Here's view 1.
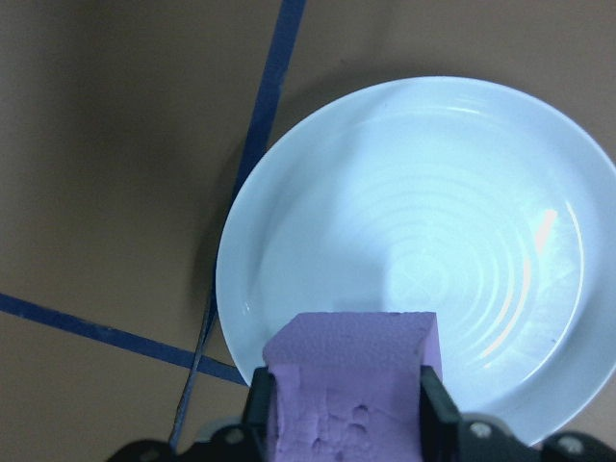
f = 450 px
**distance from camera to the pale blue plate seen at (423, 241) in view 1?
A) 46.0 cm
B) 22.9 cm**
B

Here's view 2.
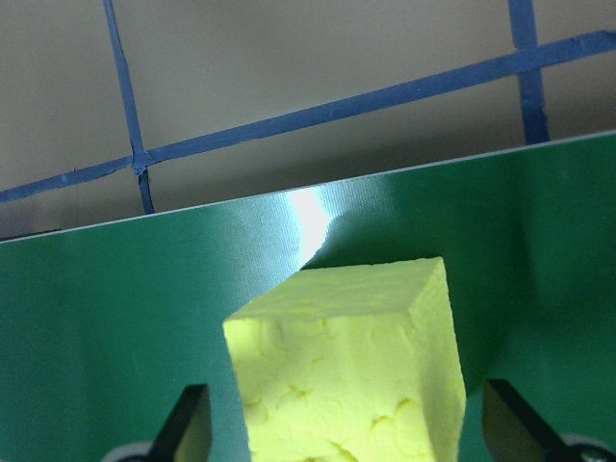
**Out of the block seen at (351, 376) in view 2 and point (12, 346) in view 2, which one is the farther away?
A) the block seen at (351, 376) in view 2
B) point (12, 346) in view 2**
B

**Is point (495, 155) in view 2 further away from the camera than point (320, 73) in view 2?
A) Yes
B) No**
B

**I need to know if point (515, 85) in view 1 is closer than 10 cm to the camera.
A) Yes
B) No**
B

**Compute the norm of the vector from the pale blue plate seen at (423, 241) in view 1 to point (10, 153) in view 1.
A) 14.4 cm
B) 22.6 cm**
B

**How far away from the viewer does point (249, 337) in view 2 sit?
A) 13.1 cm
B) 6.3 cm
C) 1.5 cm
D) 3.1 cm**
A

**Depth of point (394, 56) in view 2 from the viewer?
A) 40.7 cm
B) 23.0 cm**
B

